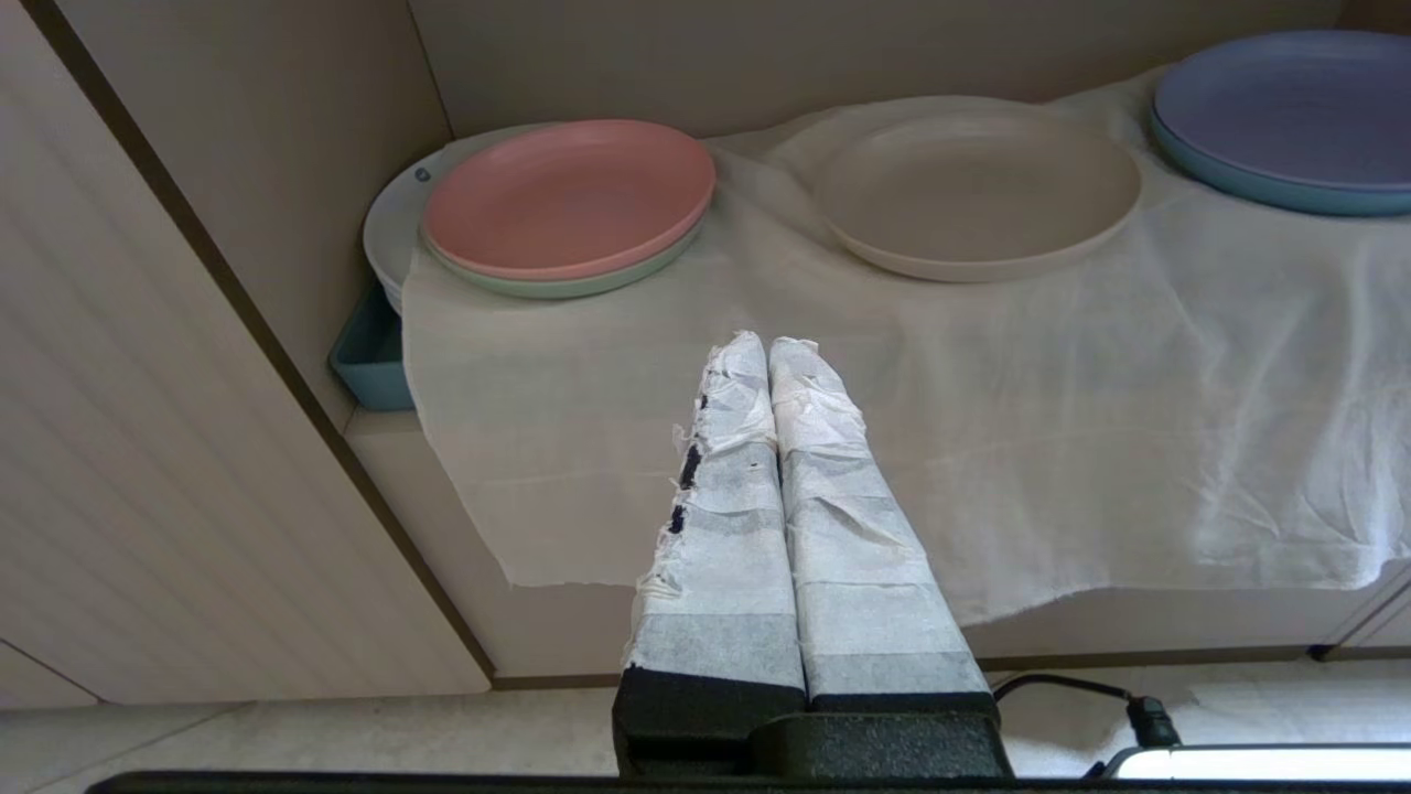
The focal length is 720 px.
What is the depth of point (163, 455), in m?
0.464
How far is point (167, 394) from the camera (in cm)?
42.2
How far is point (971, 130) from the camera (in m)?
0.527
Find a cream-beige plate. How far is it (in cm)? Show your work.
Position in the image: (976, 197)
Opposite edges: (811, 203), (1141, 183)
Size in pixels = sqrt((1141 - 811)**2 + (203 - 183)**2) = 331 px
Actual size ~ 20.7 cm
Depth = focal length * actual size / size in pixels = 720 * 20.7 / 331 = 45.0 cm
